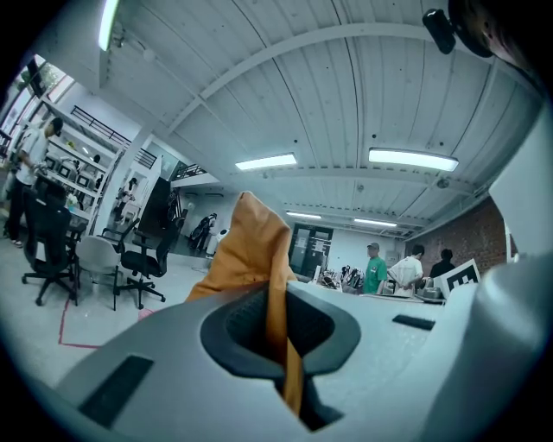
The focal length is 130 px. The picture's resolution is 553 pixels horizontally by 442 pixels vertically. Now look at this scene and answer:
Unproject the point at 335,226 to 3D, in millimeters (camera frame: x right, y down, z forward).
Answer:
(2562, 300, 5145)

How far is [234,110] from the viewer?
1.550m

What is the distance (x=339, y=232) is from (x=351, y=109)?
477.4 centimetres

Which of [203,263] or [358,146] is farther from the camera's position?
[203,263]

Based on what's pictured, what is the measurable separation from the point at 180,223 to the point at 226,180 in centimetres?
252.3

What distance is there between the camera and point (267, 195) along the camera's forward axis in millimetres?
4462

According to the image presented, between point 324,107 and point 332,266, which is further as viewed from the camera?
point 332,266

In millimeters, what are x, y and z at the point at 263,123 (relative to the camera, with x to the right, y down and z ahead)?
(-158, -1462, 1725)

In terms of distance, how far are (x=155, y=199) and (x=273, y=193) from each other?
524.3 centimetres

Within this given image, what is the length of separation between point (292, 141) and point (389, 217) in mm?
3556

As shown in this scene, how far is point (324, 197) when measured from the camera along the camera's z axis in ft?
11.411

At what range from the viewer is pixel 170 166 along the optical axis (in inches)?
264.88

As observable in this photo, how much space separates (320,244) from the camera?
536.3 cm

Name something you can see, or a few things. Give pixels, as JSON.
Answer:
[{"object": "orange pillow", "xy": [251, 250]}]

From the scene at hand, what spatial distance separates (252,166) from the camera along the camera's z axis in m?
2.198

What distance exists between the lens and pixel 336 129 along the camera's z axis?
4.860 ft

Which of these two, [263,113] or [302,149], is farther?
[302,149]

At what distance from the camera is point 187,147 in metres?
2.537
